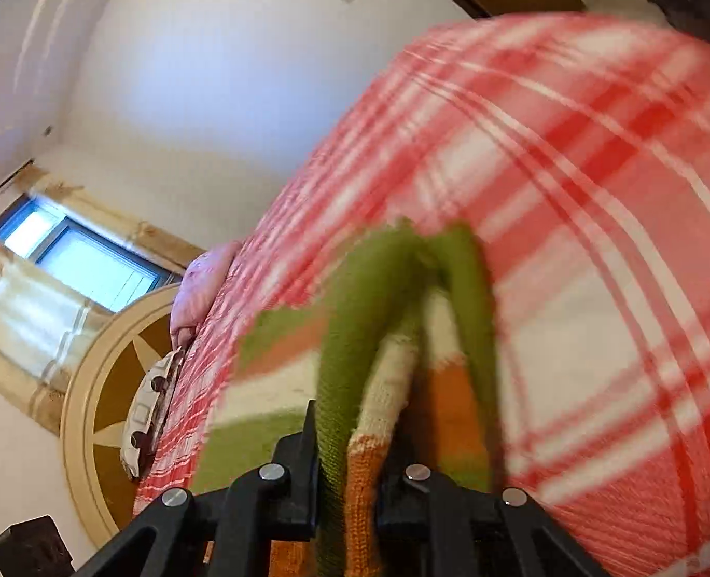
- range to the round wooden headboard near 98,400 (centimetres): 115
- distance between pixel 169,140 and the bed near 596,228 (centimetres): 262
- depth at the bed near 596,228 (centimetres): 10
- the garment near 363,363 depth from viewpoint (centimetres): 10
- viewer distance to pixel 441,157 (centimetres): 24
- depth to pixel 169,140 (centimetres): 194
